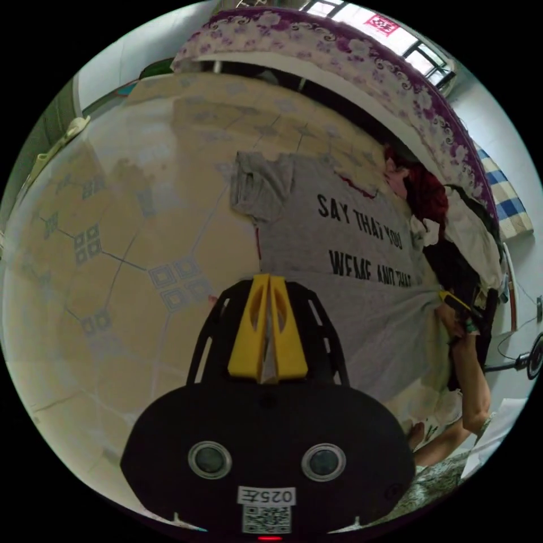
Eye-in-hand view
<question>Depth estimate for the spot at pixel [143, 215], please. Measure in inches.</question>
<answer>7.5 in</answer>
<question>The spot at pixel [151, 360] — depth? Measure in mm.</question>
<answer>153 mm</answer>
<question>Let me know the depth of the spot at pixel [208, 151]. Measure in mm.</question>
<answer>258 mm</answer>
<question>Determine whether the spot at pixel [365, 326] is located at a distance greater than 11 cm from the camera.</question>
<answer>yes</answer>
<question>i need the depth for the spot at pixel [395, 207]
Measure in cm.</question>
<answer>46.6 cm</answer>
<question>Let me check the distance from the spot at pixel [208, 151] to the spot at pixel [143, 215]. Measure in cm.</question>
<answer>19.4 cm</answer>
